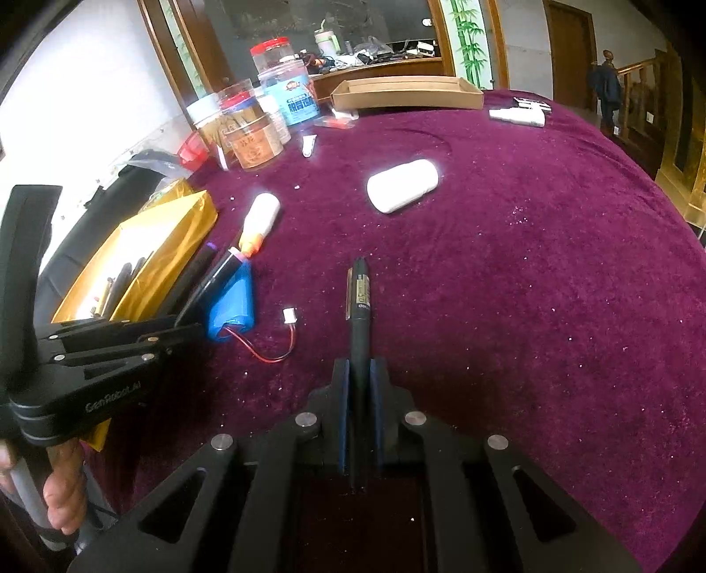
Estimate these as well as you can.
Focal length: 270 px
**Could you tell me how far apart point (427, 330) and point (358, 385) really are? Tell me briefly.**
The 3D distance between point (427, 330) and point (358, 385) comes to 5.4 centimeters.

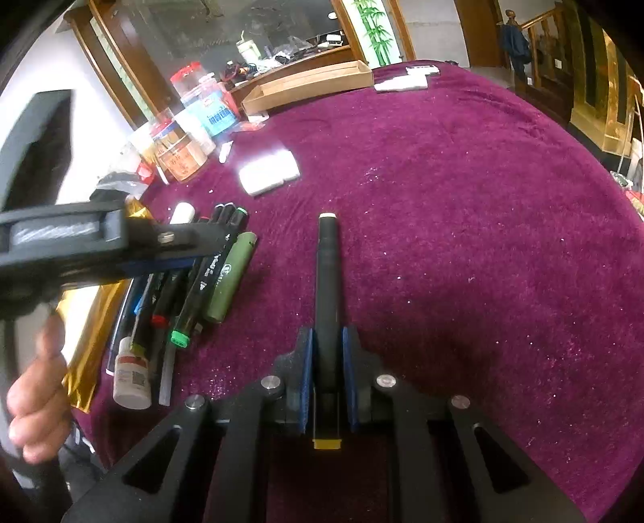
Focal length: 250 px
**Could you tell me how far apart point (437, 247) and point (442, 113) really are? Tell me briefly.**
The 3D distance between point (437, 247) and point (442, 113) comes to 23.9 centimeters.

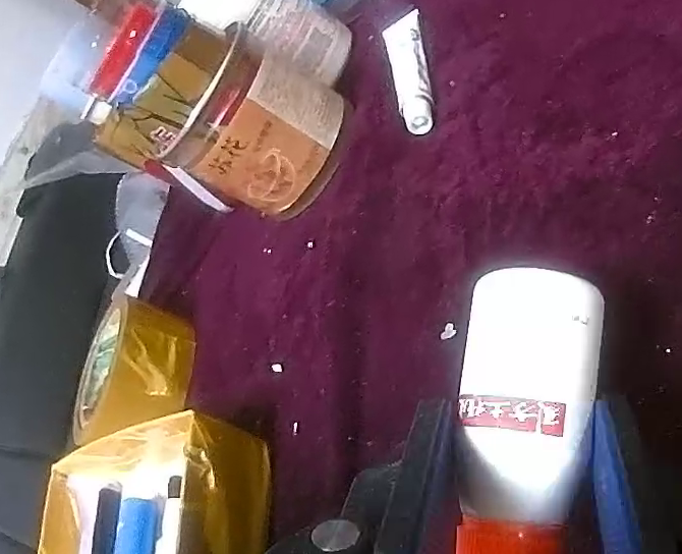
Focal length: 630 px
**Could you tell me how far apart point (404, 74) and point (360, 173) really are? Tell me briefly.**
The 3D distance between point (404, 74) and point (360, 173) comes to 5.3 centimeters.

